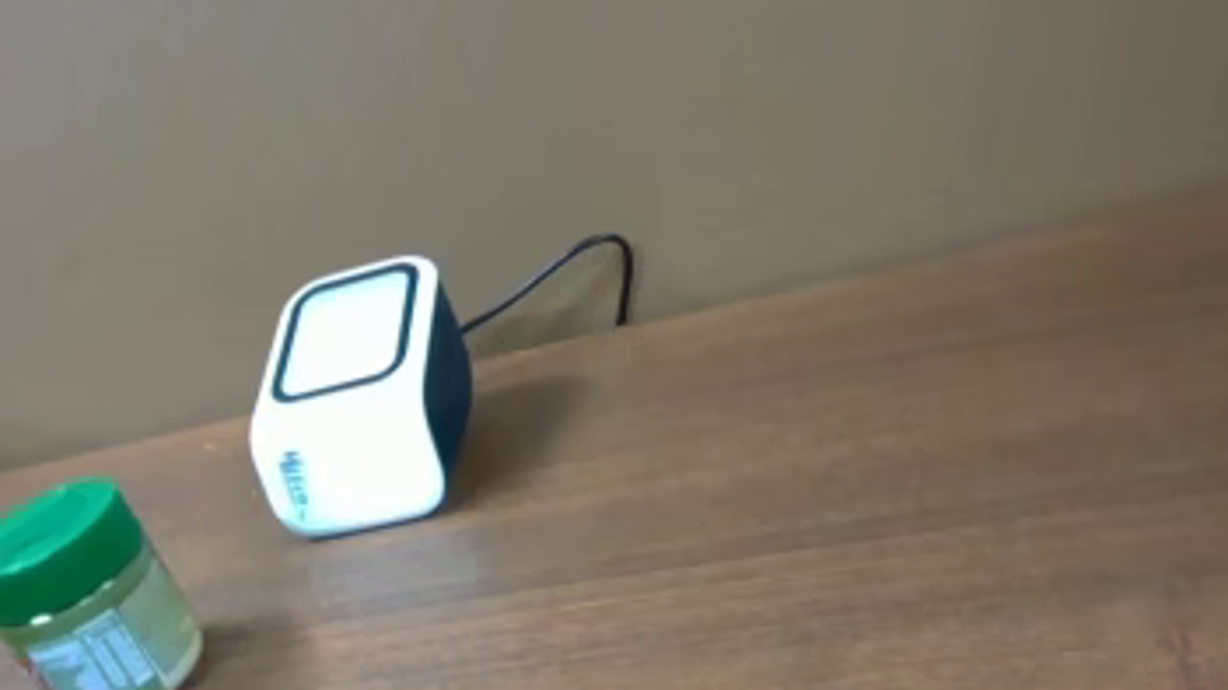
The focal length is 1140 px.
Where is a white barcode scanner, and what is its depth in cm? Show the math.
Pixel: (365, 380)
Edges: (252, 419), (472, 375)
Span in the image = √((472 − 252)² + (419 − 375)²) = 224 px
True span ≈ 10.7 cm
Distance = focal length × true span ÷ span in the image = 1140 × 10.7 ÷ 224 = 54.5 cm
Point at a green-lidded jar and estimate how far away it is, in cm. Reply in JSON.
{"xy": [71, 579], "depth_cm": 42.7}
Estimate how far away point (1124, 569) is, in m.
0.36
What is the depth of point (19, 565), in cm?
42.2
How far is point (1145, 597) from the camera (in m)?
0.34
